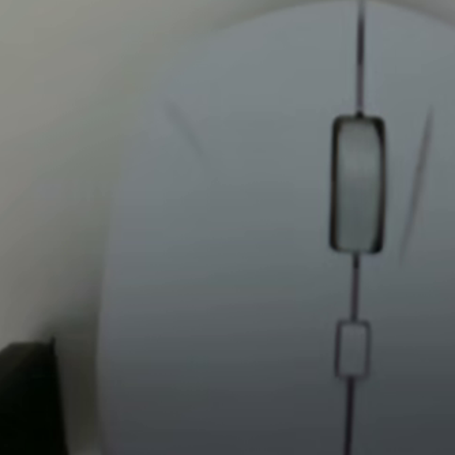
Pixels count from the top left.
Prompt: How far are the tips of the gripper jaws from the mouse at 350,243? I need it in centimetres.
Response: 3.5 centimetres

